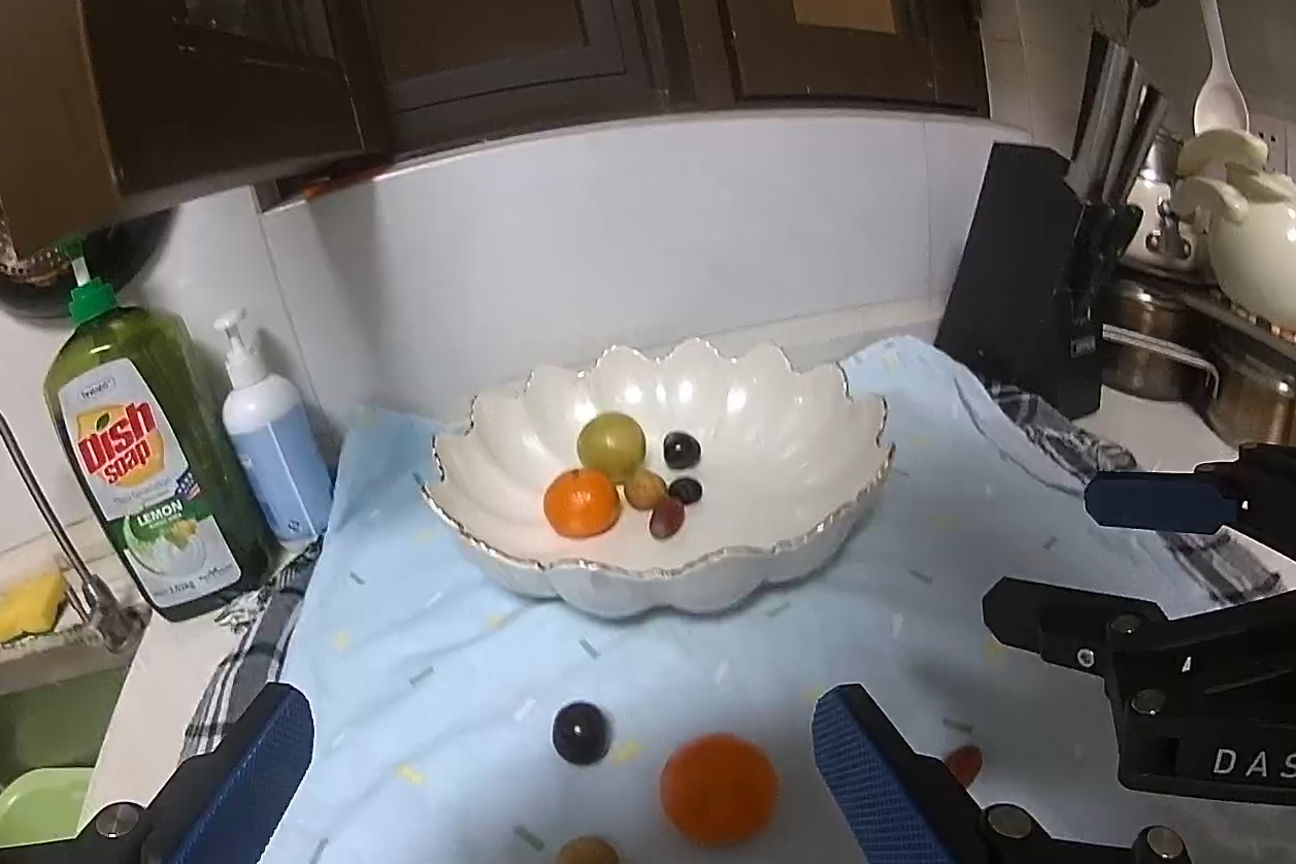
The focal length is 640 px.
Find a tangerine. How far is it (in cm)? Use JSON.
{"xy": [583, 501], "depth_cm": 38.1}
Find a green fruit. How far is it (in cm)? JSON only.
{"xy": [609, 439], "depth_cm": 41.9}
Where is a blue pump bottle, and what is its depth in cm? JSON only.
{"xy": [275, 446], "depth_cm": 40.7}
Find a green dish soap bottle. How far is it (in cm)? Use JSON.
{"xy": [151, 470], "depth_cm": 35.1}
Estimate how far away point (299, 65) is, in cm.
27.1
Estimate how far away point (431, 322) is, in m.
0.464
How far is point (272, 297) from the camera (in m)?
0.423
